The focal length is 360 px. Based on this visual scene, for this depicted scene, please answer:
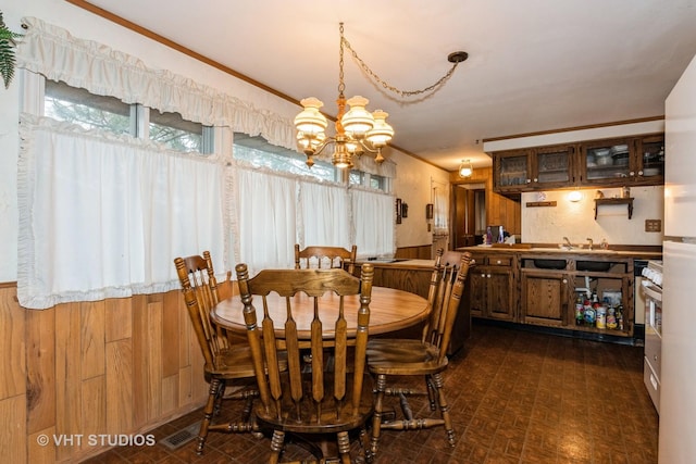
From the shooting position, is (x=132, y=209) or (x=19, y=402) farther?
(x=132, y=209)

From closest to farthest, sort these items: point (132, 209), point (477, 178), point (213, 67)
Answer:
point (132, 209), point (213, 67), point (477, 178)

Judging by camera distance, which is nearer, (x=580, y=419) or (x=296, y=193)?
(x=580, y=419)

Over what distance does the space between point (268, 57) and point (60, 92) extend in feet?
4.11

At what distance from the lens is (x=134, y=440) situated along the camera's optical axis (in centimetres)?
200

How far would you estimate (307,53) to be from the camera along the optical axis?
248 centimetres

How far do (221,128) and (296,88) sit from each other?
830 millimetres

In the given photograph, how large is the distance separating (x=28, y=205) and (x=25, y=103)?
1.56ft

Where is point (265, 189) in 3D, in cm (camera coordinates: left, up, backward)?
(66, 34, -286)

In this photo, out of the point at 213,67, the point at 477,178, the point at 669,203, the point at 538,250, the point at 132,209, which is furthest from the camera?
the point at 477,178

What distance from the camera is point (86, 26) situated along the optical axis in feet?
6.21

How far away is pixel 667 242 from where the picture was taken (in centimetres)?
145

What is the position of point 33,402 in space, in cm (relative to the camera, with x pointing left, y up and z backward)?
(147, -80, -167)

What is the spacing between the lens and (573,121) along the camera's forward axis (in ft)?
12.8

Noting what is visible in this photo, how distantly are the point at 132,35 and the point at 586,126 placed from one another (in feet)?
14.6

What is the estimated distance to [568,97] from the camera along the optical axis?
3232mm

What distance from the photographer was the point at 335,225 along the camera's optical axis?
3705mm

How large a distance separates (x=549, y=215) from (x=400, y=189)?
1.98m

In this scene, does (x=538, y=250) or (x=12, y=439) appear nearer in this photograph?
(x=12, y=439)

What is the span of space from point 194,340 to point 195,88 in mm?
1684

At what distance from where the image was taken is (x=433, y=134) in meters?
4.41

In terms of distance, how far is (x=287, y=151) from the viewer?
3.27 metres

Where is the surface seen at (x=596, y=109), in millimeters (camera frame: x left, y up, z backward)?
(-2460, 1216, -3535)
